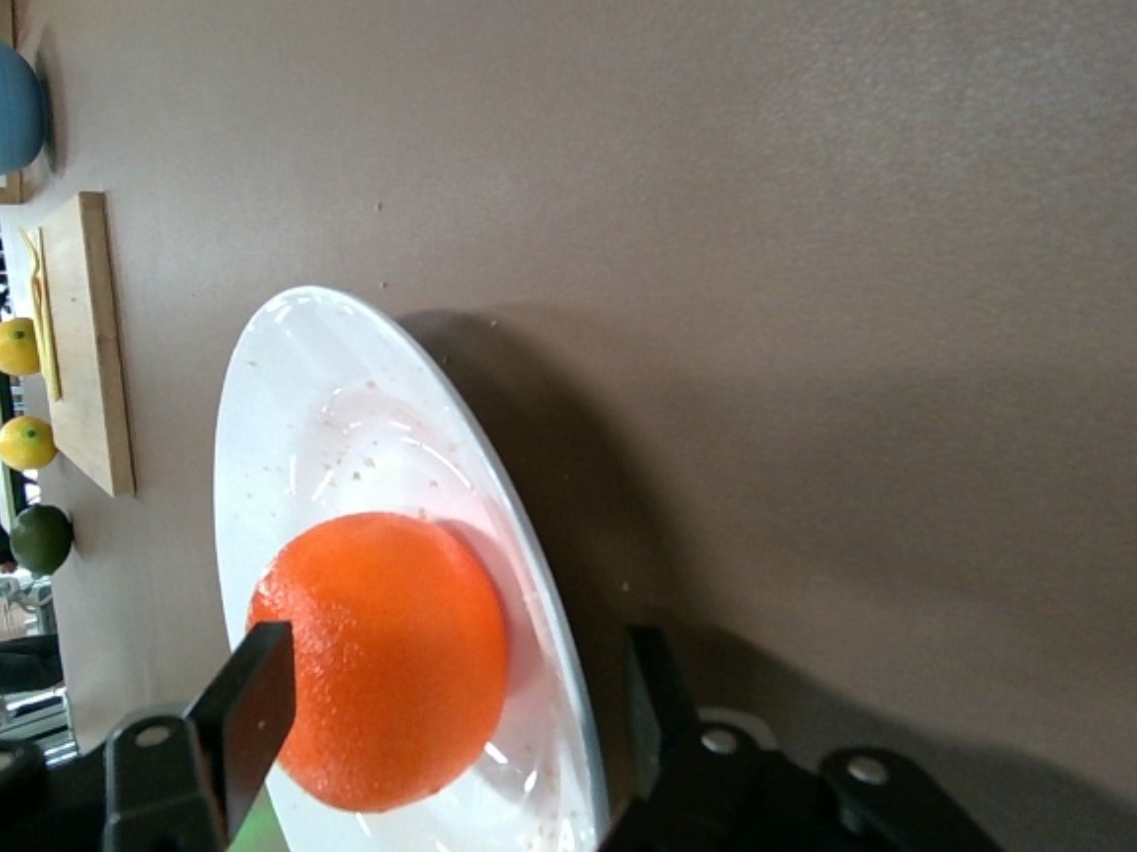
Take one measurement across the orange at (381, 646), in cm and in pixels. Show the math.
Actual span ≈ 7.0 cm
Edge pixels: (353, 516), (415, 799)
Span in the image = √((415 − 353)² + (799 − 516)²) = 290 px
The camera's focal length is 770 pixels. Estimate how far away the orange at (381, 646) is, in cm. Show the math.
Distance = focal length × actual span ÷ span in the image = 770 × 7.0 ÷ 290 = 18.6 cm
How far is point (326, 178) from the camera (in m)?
0.278
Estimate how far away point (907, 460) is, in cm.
12.4
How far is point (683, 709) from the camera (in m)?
0.121
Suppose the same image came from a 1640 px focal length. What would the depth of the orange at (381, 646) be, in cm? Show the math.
Distance = focal length × actual span ÷ span in the image = 1640 × 7.0 ÷ 290 = 39.6 cm
